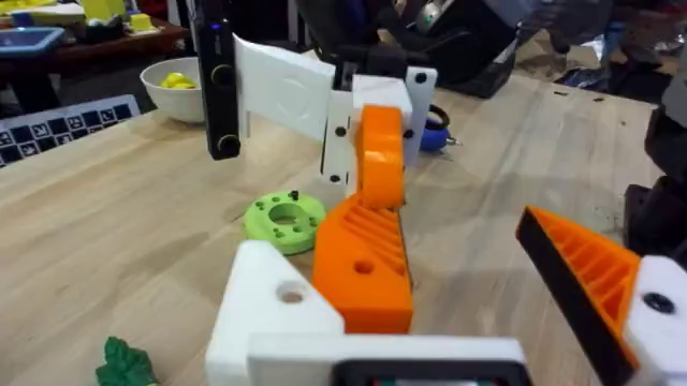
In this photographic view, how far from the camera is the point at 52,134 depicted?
4.397 feet

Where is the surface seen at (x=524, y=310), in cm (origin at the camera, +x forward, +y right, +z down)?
(35.7, 16.8, 10.4)

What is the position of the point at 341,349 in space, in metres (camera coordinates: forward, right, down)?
(0.119, 0.000, 0.046)

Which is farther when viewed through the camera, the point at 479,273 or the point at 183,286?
the point at 479,273

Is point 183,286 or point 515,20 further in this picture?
point 183,286

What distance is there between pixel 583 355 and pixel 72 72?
407.4 centimetres

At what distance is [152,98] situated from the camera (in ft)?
1.926

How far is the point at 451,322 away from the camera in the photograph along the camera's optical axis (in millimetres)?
343

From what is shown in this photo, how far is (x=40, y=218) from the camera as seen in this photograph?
1.417 feet

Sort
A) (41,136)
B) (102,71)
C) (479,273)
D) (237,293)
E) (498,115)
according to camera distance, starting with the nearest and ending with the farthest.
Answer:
(237,293) → (479,273) → (498,115) → (41,136) → (102,71)

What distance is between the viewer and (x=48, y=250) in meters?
0.393

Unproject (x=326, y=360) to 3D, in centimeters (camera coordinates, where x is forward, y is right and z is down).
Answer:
(11.8, -0.4, 4.9)

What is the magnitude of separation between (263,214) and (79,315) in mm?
183

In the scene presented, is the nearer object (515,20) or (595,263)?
(595,263)

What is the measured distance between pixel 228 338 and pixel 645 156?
2.332 ft

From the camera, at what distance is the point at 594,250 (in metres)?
0.166

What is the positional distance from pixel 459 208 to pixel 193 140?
1.293 ft

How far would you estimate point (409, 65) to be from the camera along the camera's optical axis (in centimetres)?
25.8

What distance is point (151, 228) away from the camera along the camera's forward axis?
0.426m

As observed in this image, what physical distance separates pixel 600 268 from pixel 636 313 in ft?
0.122

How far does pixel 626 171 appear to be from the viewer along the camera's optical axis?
567mm

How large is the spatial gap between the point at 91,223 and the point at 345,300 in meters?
0.399

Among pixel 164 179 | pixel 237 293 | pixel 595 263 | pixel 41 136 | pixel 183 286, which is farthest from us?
pixel 41 136
